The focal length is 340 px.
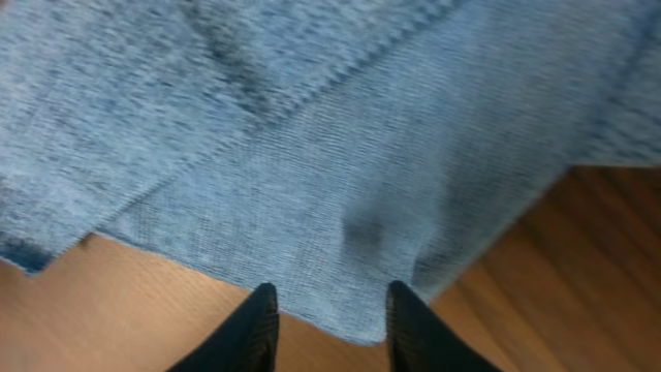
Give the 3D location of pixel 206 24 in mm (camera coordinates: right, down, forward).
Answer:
(-40, -52, 108)

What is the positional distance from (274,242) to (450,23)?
0.097 m

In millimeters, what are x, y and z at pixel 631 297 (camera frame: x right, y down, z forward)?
(97, 36, 106)

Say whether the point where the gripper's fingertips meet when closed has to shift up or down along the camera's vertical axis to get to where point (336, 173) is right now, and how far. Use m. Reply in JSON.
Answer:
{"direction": "up", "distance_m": 0.039}

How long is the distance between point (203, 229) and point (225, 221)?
0.47 inches

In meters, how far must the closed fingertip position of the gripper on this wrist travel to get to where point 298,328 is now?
0.059

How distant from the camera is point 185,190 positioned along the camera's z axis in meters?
0.136

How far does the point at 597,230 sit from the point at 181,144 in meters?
0.143

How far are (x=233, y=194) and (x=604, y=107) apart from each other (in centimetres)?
12.2

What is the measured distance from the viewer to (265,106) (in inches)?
4.51

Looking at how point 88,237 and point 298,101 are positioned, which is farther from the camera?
point 88,237

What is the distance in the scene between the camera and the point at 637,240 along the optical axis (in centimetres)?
10.0

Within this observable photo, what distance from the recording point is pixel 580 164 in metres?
0.097

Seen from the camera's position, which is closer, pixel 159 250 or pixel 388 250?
pixel 388 250

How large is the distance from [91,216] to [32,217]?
3.3 cm

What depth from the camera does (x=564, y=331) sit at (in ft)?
0.379

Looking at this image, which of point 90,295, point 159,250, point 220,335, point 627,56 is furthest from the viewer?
point 90,295

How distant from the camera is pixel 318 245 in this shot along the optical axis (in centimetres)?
12.9

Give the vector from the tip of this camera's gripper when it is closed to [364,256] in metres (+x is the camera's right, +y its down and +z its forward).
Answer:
(0.014, -0.008, 0.030)

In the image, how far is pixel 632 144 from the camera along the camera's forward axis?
92 millimetres

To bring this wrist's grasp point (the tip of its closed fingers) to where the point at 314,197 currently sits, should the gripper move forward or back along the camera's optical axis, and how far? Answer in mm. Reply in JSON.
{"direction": "forward", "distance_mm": 28}

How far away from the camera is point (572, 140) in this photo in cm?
9.5

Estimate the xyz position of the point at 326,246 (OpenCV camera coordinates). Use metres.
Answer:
(0.000, 0.024, 0.128)

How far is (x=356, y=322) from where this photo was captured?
137 millimetres

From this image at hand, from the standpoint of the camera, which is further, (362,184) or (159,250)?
(159,250)

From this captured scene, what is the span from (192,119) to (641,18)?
134 mm

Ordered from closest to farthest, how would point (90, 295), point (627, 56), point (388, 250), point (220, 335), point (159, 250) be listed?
point (220, 335) → point (627, 56) → point (388, 250) → point (159, 250) → point (90, 295)
